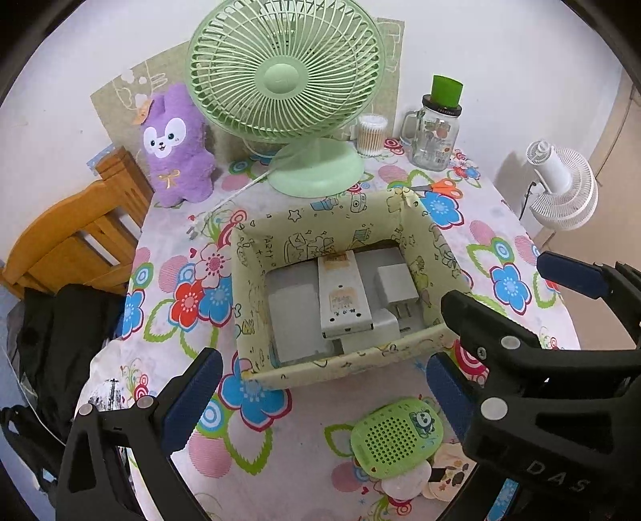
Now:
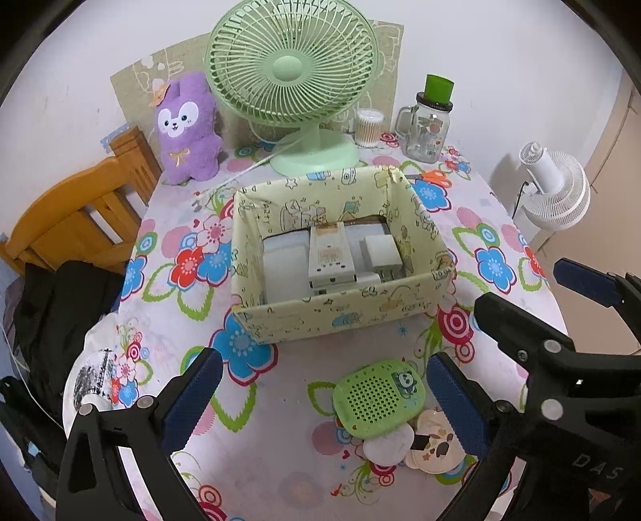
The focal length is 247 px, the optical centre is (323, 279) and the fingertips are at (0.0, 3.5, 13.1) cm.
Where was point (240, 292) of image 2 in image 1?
[248, 354]
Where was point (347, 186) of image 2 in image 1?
[356, 214]
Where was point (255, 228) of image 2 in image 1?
[257, 266]
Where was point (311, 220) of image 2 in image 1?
[318, 251]
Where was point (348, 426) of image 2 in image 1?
[367, 469]
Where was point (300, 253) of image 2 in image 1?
[308, 291]
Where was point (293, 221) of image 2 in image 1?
[298, 253]
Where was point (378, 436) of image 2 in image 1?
[396, 475]
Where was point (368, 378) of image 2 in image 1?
[386, 419]
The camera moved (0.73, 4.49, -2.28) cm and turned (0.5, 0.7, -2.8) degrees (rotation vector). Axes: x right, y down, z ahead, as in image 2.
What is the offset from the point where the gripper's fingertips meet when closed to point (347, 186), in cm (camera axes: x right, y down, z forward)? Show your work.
In image 1: (356, 214)
Lens distortion: too large to triangulate
Estimated depth ≈ 27.5 cm
Right of the camera ≈ 2.8 cm
Down from the camera ≈ -11.0 cm
Offset = (right, down, depth) − fingertips = (2.8, -11.0, 27.5) − (0.0, 3.5, 13.1) = (2.8, -14.5, 14.4) cm
Is that point where the fingertips would close? no
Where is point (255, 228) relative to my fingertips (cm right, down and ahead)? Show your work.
In image 1: (257, 266)
Lens distortion: small
Corrected for the turn = (257, 266) rotated by (-0.5, -0.7, 2.8) degrees = (254, 265)
Parallax in y = 265 − 228 = 37 px
Pixels from centre = 265 − 279 = -14 px
Depth = (focal length × move down − pixels from centre × move ahead) / parallax = (247 × 4.49 − (-14) × (-2.28)) / 37 = (1109.03 − 31.92) / 37 = 1077.11 / 37 = 29.1 cm
Right of the camera ≈ -8.4 cm
Down from the camera ≈ -6.4 cm
Offset = (right, down, depth) − fingertips = (-8.4, -6.4, 29.1) − (0.0, 3.5, 13.1) = (-8.4, -9.9, 16.0) cm
Is that point where the fingertips would close? no
